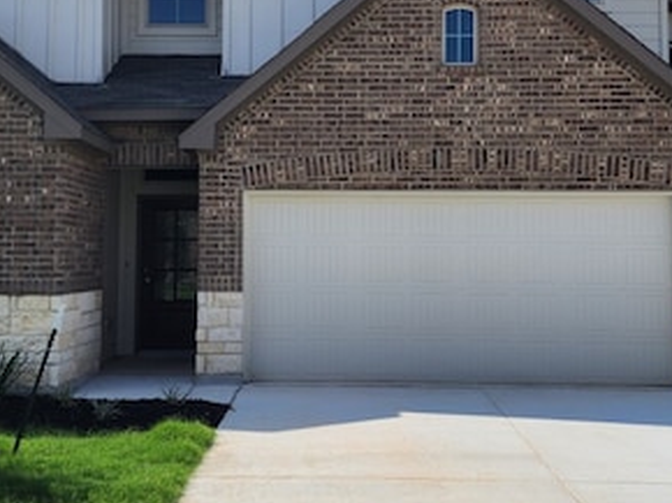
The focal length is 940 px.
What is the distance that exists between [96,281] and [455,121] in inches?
203

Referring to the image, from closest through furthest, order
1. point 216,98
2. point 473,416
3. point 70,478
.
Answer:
point 70,478 → point 473,416 → point 216,98

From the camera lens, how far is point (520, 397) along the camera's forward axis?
11.1 metres

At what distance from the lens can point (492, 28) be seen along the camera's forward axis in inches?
456

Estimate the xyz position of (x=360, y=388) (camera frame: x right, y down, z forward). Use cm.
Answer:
(29, 165, 1169)

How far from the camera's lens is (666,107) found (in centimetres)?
1163

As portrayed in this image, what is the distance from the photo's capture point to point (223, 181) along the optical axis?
11.7m

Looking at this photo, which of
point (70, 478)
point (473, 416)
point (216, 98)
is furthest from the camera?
point (216, 98)

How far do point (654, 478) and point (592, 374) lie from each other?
4494mm

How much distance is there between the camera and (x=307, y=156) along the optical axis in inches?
458

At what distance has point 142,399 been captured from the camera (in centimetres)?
1028

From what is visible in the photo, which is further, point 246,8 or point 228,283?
point 246,8

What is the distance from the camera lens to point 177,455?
7.79 meters

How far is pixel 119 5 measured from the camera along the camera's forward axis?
1457 centimetres

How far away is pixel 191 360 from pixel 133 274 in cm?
171

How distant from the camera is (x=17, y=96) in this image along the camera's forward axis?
35.3 feet

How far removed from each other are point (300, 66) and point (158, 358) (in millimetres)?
5148

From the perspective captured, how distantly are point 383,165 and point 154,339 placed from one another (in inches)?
203

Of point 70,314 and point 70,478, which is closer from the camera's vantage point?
point 70,478

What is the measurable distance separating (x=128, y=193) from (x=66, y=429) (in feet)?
20.0

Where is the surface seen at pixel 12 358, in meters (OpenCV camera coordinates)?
(-3.57, 1.16, 10.55)

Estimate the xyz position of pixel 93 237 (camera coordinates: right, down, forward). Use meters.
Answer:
(-3.17, -0.19, 12.36)
